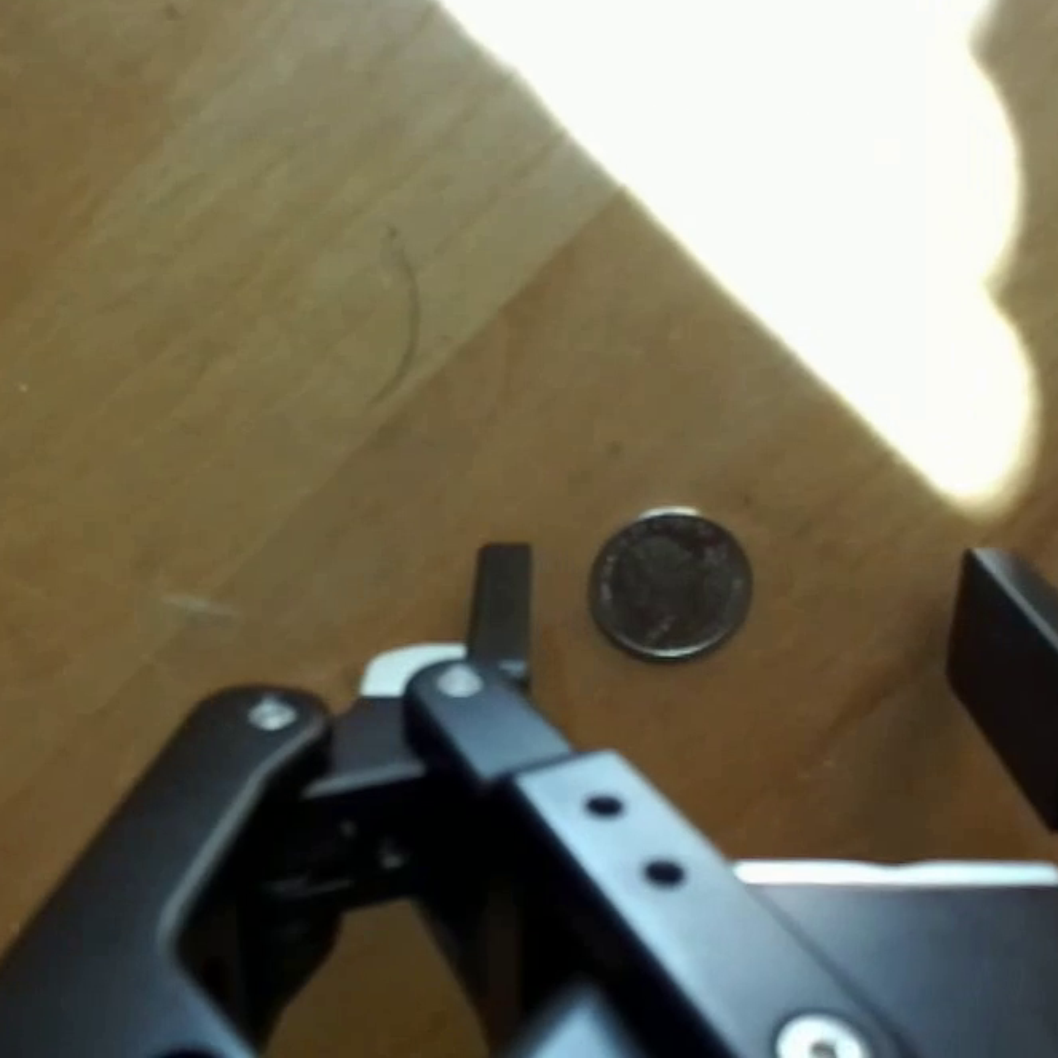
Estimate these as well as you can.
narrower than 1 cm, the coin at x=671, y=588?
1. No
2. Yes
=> 1
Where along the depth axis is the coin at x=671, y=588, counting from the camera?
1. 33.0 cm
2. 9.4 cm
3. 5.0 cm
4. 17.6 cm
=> 4
